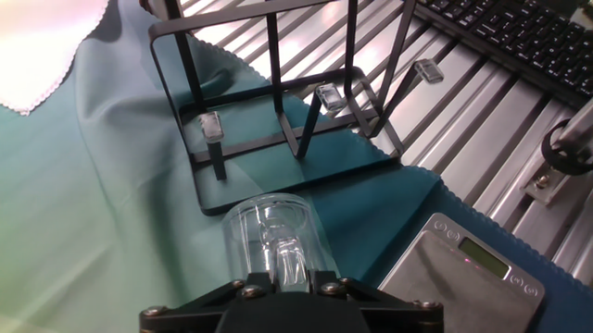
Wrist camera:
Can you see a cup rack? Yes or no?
yes

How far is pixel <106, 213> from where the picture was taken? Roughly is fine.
38 centimetres

